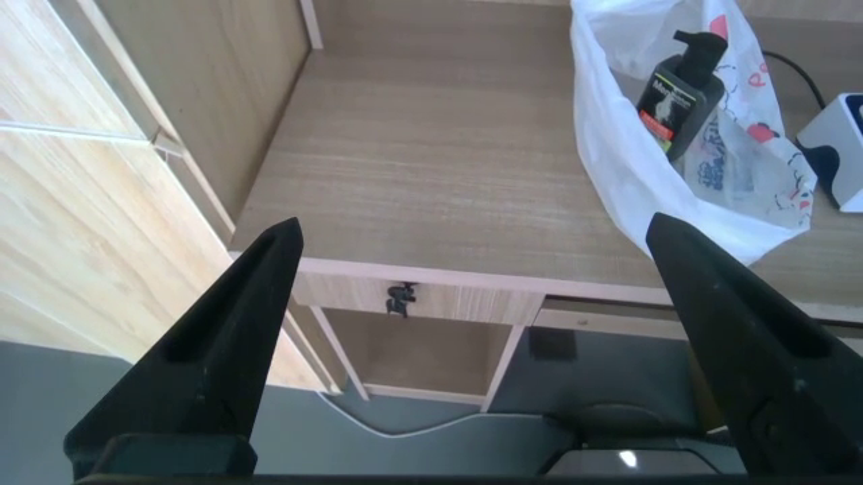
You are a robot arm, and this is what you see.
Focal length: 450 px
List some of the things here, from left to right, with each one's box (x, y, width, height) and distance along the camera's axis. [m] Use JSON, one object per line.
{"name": "white plastic bag", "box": [570, 0, 246, 264], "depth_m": 0.452}
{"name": "black pump bottle", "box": [636, 31, 92, 131], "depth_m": 0.420}

